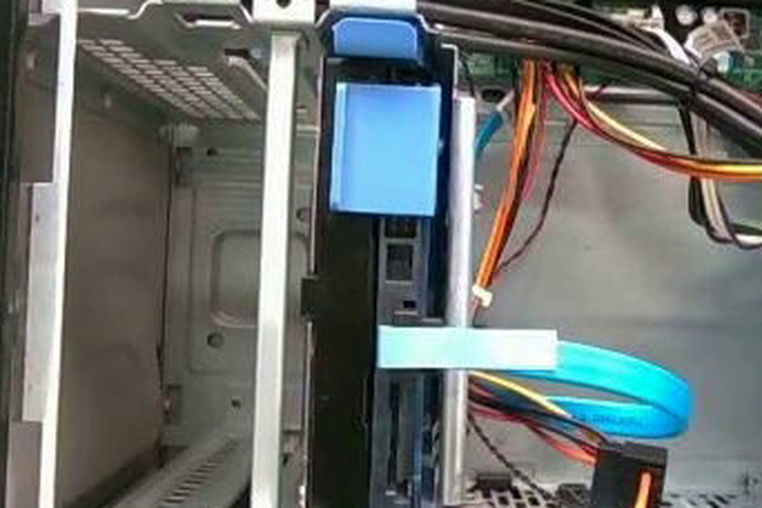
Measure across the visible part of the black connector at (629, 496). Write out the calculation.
Physical size ≈ 1.6 cm
Edge pixels: (590, 491), (661, 501)
Size in pixels = √((661 − 590)² + (501 − 491)²) = 72 px
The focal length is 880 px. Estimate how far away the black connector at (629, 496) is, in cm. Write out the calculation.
Depth = focal length × physical size ÷ size in pixels = 880 × 1.6 ÷ 72 = 19.6 cm
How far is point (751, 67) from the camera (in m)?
0.328
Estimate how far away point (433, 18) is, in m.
0.247
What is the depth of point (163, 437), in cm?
31.4
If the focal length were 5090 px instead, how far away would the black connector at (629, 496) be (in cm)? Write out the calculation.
Depth = focal length × physical size ÷ size in pixels = 5090 × 1.6 ÷ 72 = 113.1 cm
